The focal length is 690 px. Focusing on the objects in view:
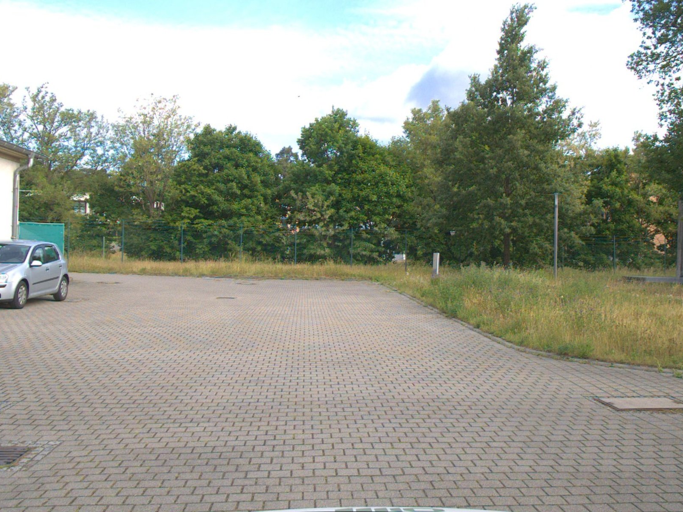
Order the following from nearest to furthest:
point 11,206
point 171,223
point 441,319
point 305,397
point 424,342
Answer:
1. point 305,397
2. point 424,342
3. point 441,319
4. point 11,206
5. point 171,223

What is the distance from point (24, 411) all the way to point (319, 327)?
6.73 meters

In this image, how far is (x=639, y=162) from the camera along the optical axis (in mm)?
20743

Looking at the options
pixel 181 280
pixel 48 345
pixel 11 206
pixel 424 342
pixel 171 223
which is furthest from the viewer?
pixel 171 223

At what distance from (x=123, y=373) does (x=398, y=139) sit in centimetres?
4464

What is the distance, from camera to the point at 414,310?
16383 millimetres

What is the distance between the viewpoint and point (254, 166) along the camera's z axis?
50.4 m

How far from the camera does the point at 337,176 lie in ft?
165

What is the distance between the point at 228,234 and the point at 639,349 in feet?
133

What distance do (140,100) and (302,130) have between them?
38.8 ft

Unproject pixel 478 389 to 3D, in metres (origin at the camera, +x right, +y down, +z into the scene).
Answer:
(1.51, 1.40, 7.59)

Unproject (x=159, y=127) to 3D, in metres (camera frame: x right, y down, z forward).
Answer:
(-12.81, -8.62, 48.60)

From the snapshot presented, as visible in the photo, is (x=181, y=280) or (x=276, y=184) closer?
(x=181, y=280)

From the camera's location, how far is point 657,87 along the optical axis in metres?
21.9

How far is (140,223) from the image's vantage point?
49291 millimetres

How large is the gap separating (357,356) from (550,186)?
25.4 meters

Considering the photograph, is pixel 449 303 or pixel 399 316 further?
pixel 449 303

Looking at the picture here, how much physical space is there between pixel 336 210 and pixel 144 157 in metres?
14.0

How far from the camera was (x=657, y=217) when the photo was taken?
49.7 metres

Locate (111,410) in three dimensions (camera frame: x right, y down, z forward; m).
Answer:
(-2.26, 1.44, 6.80)

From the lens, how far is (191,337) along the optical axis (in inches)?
444

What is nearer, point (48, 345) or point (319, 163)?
point (48, 345)

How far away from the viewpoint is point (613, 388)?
770cm
